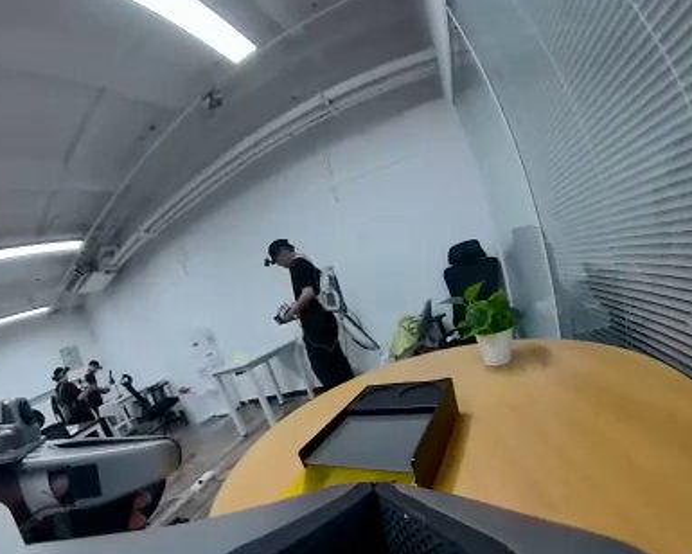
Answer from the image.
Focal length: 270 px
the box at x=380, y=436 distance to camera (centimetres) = 38
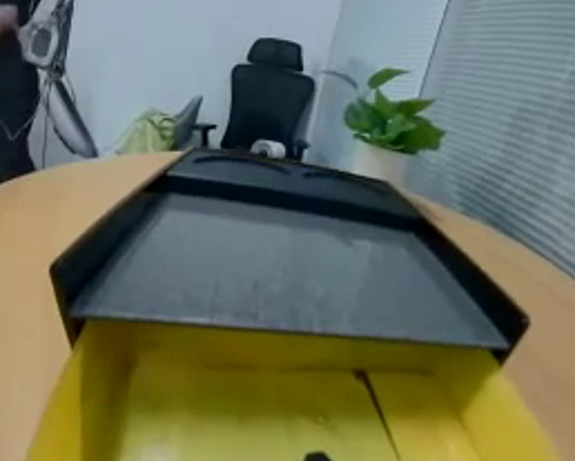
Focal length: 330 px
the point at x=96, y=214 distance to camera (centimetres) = 37
